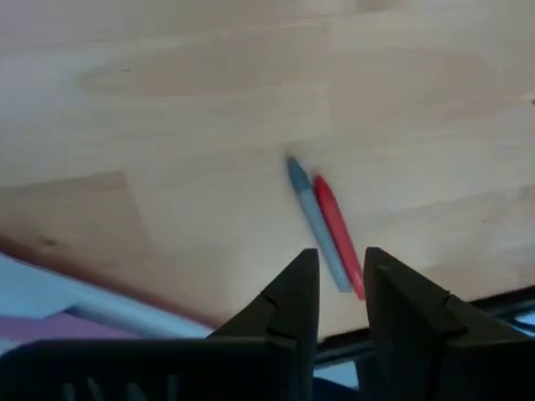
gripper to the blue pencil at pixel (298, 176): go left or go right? left
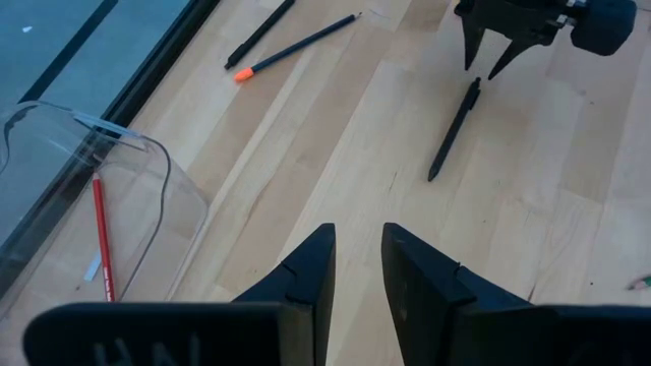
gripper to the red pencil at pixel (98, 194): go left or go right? left
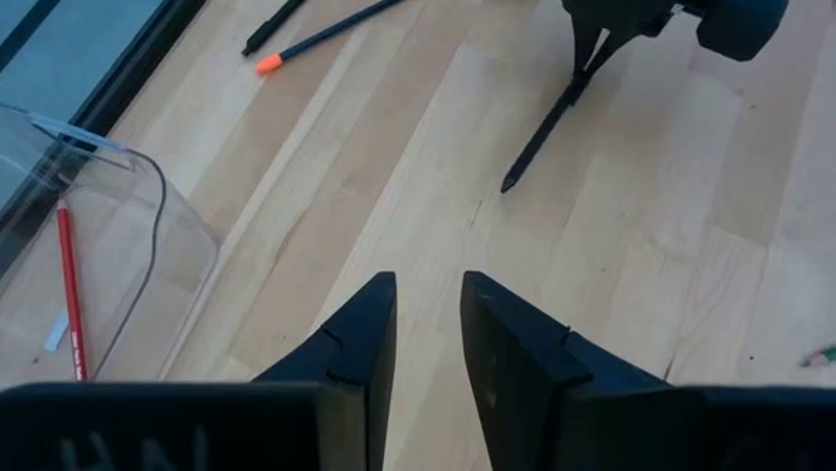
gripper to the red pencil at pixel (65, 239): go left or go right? left
